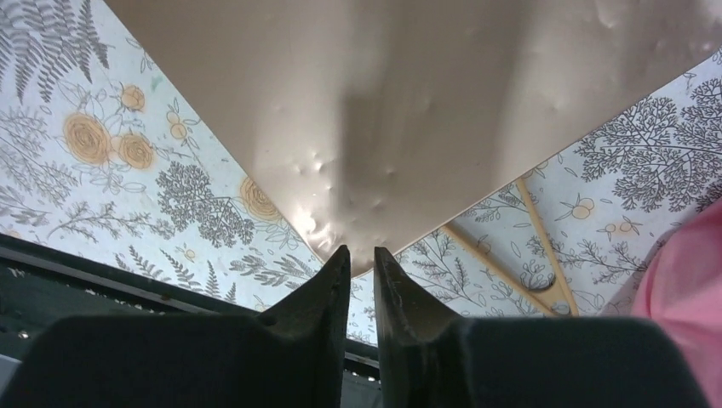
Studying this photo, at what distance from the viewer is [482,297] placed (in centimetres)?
27.3

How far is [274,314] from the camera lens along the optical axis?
0.080 m

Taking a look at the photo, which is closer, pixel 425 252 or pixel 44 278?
pixel 425 252

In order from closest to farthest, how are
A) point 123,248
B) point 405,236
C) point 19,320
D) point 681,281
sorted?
point 405,236, point 681,281, point 123,248, point 19,320

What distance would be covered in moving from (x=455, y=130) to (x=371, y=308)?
175 mm

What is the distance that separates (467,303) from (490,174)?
0.139 meters

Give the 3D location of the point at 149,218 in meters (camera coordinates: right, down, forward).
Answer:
(-0.175, 0.009, 0.297)

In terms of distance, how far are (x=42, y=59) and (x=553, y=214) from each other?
372 millimetres

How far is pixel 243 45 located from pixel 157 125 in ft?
0.456

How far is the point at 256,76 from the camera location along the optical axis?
6.64 inches

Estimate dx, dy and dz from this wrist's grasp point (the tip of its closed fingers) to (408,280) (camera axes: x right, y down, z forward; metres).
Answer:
(0.013, 0.002, -0.046)

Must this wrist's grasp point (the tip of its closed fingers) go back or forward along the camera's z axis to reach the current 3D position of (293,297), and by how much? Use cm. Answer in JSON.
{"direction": "back", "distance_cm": 5.7}

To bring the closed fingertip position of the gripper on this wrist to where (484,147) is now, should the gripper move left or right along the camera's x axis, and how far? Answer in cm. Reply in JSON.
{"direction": "right", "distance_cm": 5.5}

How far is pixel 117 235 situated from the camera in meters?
0.310

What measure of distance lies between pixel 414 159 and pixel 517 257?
131mm

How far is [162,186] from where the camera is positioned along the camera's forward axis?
0.931ft

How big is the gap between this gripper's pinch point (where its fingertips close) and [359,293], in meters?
0.149

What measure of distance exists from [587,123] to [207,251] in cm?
27.5

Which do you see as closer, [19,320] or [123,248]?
[123,248]

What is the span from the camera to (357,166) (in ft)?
0.580

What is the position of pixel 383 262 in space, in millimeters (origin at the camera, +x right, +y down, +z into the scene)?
(6, 18, 120)

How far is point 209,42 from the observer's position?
16.6cm

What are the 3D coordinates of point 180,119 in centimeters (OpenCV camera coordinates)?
(-13.1, -6.3, 26.0)

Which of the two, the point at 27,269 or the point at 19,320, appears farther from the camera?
the point at 19,320

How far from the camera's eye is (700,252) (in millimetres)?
211

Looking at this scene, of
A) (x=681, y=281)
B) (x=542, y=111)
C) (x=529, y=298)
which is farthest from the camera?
(x=529, y=298)

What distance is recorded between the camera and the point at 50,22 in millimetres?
250
